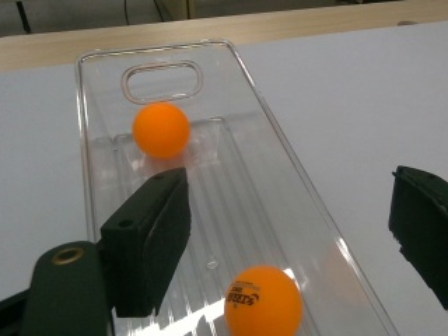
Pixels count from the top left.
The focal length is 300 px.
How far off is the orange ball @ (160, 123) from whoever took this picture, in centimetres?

20.2 centimeters

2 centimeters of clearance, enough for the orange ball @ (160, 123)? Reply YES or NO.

NO

